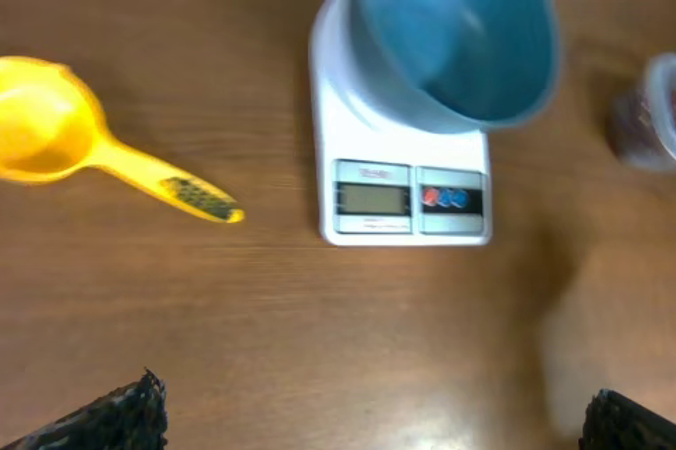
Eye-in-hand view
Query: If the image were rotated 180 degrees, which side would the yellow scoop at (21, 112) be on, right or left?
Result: Right
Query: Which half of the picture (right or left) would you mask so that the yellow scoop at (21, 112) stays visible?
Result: Right
